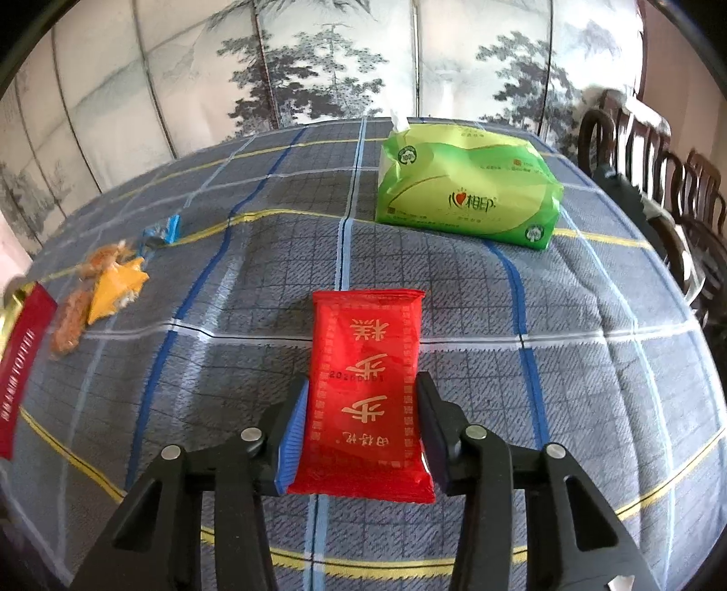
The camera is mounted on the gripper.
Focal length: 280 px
Q1. What's the distance to the spot at (x=296, y=145) from the camera position?
A1. 35.2 centimetres.

Q2. What's the distance to the spot at (x=209, y=512) from the camera position?
A2. 9.1 centimetres.

Q3. What's the distance to the spot at (x=474, y=366) from the camera position?
A3. 12.8 centimetres.

Q4. What's the distance to the spot at (x=216, y=376) from the camera position?
A4. 13.5 centimetres.

Q5. What's the distance to the spot at (x=282, y=166) from the camera position?
A5. 30.4 centimetres.

Q6. What's the distance to the spot at (x=217, y=382) from the camera position?
A6. 13.3 centimetres.

